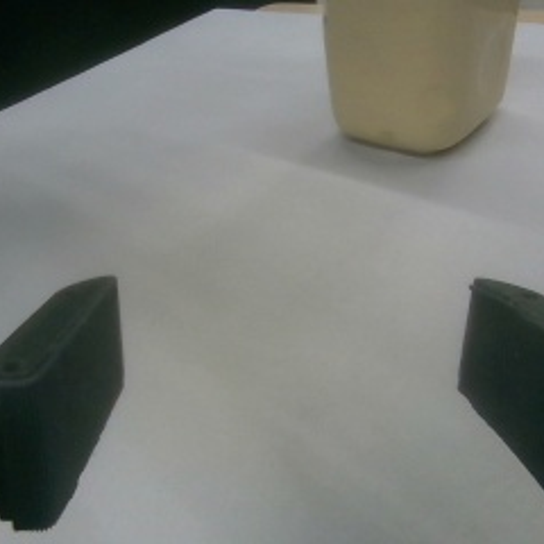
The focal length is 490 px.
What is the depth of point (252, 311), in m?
0.217
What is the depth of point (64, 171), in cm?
36.1
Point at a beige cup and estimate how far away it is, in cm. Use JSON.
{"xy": [418, 51], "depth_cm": 23.8}
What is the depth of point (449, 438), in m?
0.157
